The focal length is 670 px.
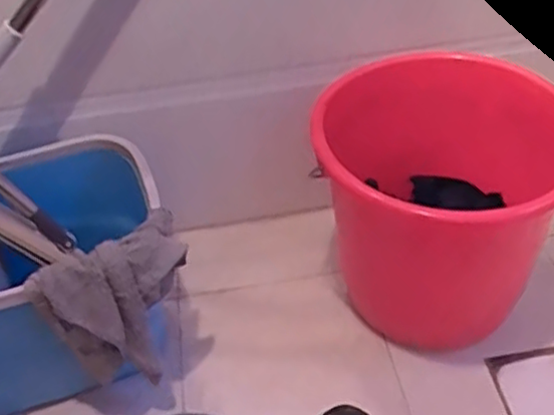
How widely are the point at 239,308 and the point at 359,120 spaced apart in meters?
0.361

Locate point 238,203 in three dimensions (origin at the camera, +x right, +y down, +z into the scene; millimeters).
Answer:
(-69, -6, 1185)

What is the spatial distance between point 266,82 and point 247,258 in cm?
30.7

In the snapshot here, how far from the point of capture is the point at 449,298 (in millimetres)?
885

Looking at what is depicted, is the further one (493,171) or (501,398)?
(493,171)

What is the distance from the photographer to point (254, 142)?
1.127 metres

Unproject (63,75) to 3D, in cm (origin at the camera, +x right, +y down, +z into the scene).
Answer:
(-31.8, -19.7, 100.0)

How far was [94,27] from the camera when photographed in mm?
958

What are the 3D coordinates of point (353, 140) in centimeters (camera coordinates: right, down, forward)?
(11.8, -10.3, 102.6)

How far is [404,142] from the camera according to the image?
3.424 ft

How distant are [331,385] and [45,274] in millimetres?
426

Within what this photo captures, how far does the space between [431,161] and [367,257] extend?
252 mm

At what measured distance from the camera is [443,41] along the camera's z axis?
105.2 centimetres

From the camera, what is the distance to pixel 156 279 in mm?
819

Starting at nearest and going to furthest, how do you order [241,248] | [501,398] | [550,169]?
[501,398], [550,169], [241,248]

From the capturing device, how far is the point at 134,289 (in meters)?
0.808

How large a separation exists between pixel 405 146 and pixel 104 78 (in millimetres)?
479

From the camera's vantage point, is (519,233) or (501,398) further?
(501,398)

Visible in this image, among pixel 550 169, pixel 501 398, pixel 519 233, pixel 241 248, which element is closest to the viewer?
pixel 519 233

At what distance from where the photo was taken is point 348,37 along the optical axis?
3.361ft

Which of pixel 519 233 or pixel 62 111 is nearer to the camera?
pixel 519 233

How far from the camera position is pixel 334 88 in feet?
3.113

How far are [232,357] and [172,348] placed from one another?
9.9 centimetres
